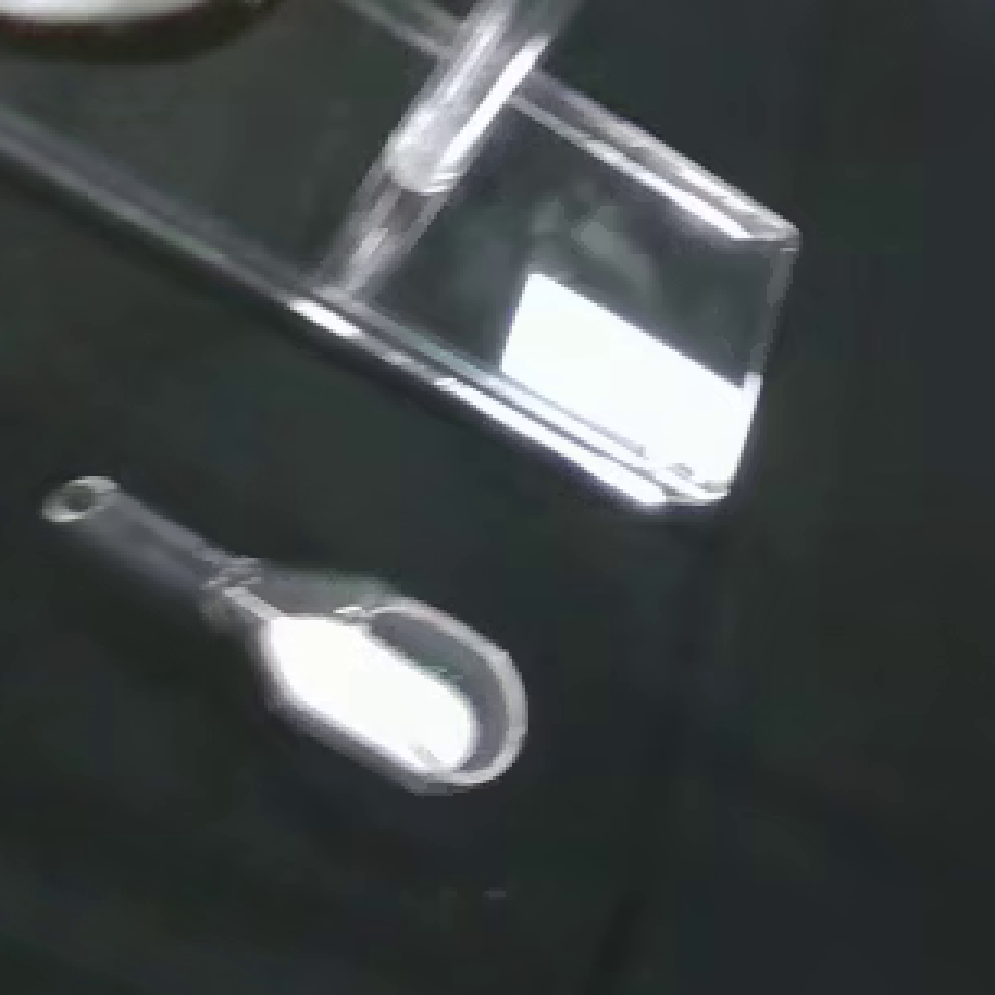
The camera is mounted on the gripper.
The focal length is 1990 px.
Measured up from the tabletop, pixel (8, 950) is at 0.000 m.
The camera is 0.393 m above the tabletop.
